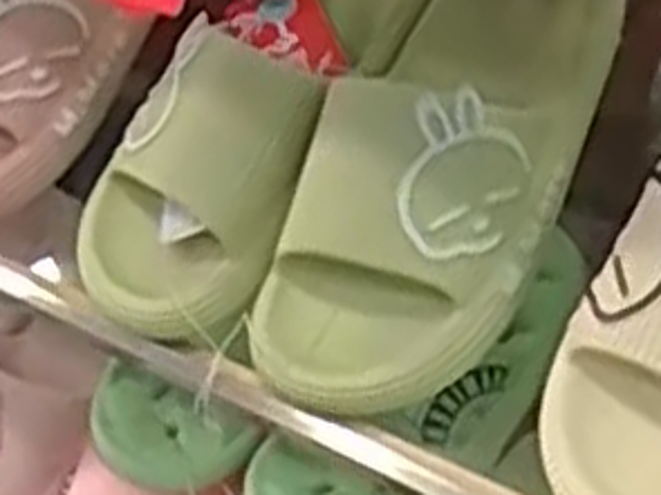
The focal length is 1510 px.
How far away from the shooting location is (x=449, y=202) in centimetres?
65.1

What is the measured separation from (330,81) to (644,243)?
16.2 centimetres

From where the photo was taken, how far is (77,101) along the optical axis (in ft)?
2.606

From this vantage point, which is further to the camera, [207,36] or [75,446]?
[75,446]

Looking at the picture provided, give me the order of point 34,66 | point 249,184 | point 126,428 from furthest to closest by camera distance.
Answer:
point 126,428, point 34,66, point 249,184

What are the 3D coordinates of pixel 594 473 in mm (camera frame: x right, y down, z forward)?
(103, 89, 604)

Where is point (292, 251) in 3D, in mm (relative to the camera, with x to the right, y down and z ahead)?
(-17, 2, 688)

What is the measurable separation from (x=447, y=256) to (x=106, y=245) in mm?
178

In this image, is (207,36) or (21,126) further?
(21,126)

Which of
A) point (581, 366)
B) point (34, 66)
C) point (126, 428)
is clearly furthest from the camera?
point (126, 428)

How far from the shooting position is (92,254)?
0.737 metres

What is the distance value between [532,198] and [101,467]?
0.342 meters

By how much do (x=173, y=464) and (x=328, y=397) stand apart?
0.212 m

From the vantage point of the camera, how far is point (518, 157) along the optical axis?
670 millimetres

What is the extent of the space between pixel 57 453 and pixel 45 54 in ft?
0.861

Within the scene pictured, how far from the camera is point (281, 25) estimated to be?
0.769m

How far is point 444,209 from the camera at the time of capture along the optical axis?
65.1 cm

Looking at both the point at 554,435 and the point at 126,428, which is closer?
the point at 554,435

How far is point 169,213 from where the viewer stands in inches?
28.46

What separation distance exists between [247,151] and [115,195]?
78mm

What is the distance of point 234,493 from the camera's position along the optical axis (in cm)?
85.7

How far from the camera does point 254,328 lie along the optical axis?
27.28 inches

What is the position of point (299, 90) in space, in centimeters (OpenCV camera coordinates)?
(-1.5, -7.1, 69.5)
